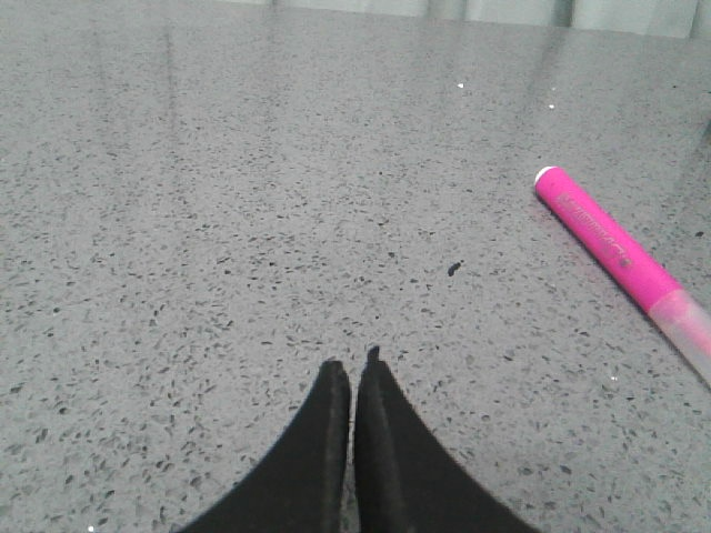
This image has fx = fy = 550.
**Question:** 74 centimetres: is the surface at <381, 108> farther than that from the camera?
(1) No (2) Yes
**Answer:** 1

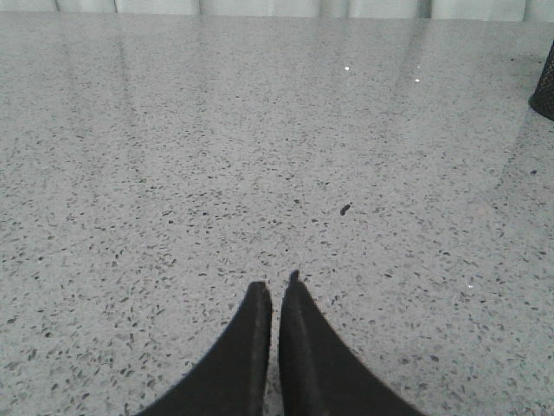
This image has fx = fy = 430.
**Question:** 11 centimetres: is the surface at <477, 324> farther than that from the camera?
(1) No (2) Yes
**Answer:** 2

